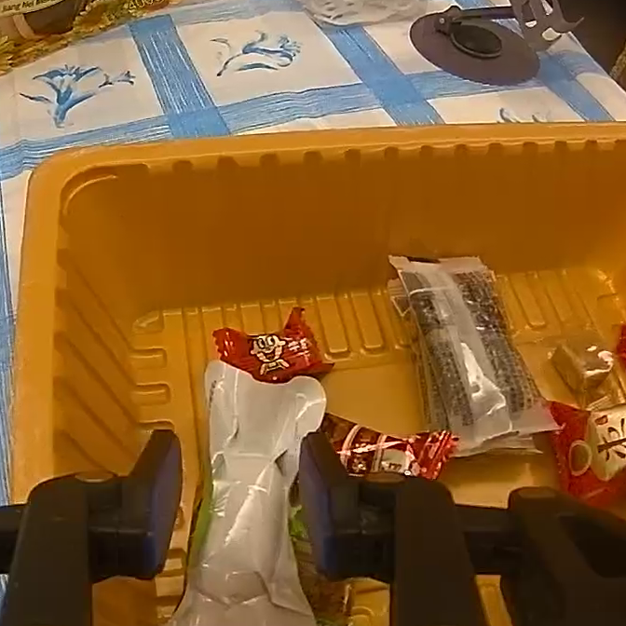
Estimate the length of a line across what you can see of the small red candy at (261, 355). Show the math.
Physical size ≈ 3.4 cm
Edge pixels: (228, 365), (315, 340)
Apparent size = √((315 − 228)² + (365 − 340)²) = 91 px
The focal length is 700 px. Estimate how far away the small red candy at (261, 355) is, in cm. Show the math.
Distance from the camera = focal length × physical size / apparent size = 700 × 3.4 / 91 = 26.2 cm
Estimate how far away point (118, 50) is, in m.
0.406
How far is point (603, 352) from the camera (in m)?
0.257
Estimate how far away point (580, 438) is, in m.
0.225
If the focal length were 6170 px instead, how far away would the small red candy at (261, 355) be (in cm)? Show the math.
Distance from the camera = focal length × physical size / apparent size = 6170 × 3.4 / 91 = 230.5 cm
